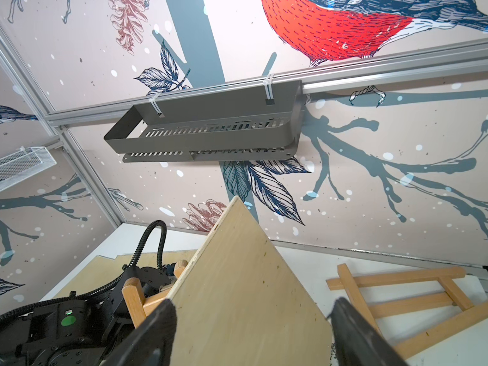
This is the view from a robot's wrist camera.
With respect to the gripper tips, the lateral displacement of the board at (248, 263) is 9 mm left.
The fingertips would draw even with the board at (248, 263) after a forward move of 139 mm.
